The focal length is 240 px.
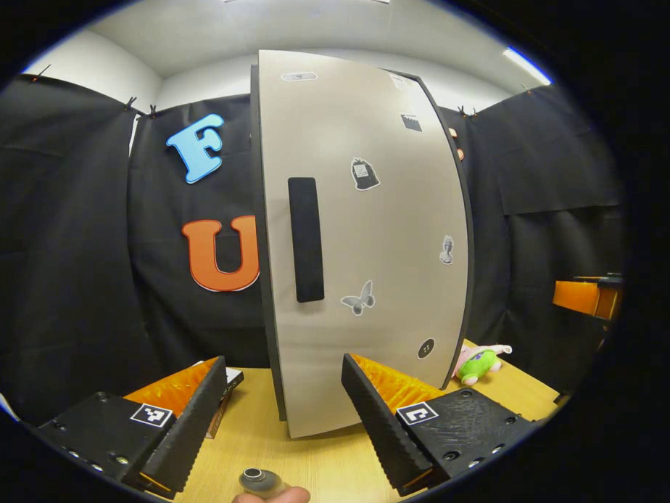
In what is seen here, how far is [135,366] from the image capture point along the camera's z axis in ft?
1.72

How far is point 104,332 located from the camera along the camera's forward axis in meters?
0.44

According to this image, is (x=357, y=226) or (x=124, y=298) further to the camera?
(x=124, y=298)

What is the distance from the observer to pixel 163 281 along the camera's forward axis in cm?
66.7

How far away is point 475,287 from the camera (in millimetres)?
992

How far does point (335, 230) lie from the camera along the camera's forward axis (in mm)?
329

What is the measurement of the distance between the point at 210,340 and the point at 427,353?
0.72 m

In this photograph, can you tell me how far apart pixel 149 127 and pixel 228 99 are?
39.3 centimetres

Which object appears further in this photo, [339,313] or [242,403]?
[242,403]

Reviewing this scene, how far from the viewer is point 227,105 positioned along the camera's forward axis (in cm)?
74.4

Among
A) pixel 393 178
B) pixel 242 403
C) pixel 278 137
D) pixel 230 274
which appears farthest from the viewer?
pixel 230 274

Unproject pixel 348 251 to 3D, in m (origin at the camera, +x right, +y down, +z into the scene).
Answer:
(0.020, 0.000, 0.335)

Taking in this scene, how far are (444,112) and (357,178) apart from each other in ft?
3.66

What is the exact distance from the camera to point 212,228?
0.72 meters

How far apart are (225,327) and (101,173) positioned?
2.650 ft

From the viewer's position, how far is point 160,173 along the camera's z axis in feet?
2.22

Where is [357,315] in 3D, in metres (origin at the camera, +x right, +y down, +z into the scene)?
(0.038, 0.110, 0.344)
